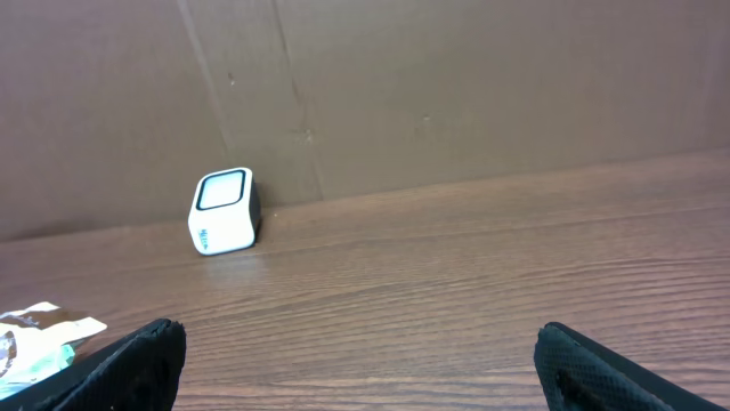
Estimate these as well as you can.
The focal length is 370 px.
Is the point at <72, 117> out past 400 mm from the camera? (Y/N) Y
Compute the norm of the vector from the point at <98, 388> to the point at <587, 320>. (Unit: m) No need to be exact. Just about 0.35 m.
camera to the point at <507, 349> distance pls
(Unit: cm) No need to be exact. 30 cm, roughly.
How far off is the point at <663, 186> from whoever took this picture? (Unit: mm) Looks like 491 mm.
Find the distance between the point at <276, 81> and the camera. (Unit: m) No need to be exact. Somewhere near 0.58 m.
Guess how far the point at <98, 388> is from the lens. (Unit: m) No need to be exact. The camera is 0.07 m from the point at <98, 388>.
